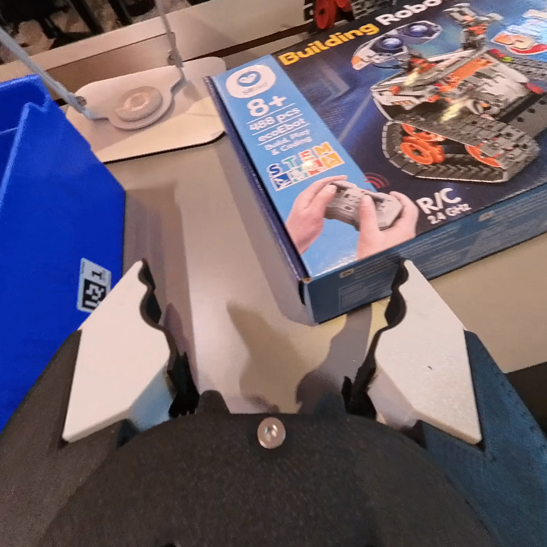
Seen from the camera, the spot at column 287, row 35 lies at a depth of 32.3 cm.
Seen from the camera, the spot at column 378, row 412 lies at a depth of 6.9 cm.
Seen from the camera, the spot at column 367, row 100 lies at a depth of 17.0 cm.
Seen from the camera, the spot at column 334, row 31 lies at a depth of 21.2 cm.
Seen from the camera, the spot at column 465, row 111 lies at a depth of 15.3 cm.
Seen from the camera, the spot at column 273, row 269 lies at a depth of 19.7 cm.
